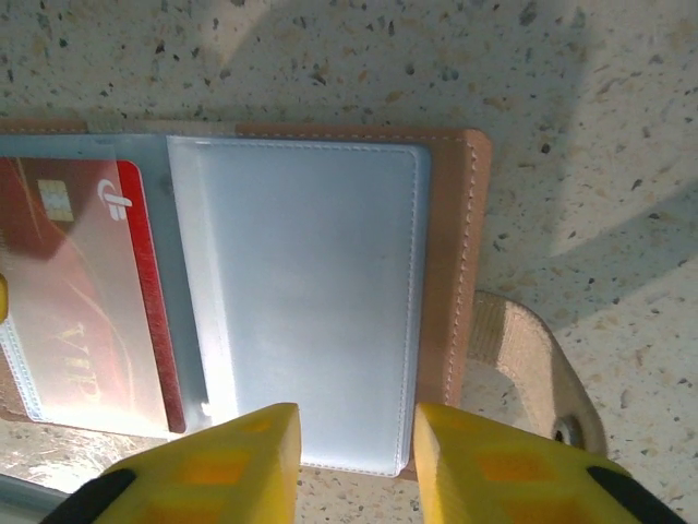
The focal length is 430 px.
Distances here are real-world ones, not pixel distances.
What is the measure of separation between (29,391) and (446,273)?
0.14 meters

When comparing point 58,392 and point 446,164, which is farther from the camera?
point 58,392

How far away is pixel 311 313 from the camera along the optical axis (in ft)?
0.36

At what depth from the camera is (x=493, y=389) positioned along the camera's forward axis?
0.403 ft

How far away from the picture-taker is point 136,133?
0.10 metres

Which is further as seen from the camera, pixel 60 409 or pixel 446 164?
pixel 60 409

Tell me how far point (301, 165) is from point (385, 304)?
0.04 m

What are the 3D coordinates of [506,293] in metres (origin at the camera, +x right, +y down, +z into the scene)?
(0.041, 0.007, 0.111)

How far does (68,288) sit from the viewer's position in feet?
0.39

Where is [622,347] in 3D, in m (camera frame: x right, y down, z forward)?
(0.071, 0.021, 0.111)

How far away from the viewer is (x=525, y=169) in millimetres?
99

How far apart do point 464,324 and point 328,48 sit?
0.239 feet

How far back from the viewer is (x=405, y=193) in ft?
0.31

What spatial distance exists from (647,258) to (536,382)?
42 mm

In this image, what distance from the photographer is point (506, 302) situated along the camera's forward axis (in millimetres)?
111

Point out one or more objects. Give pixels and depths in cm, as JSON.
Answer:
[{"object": "red credit card", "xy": [76, 296], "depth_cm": 12.0}]

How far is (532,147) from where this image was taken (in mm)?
96
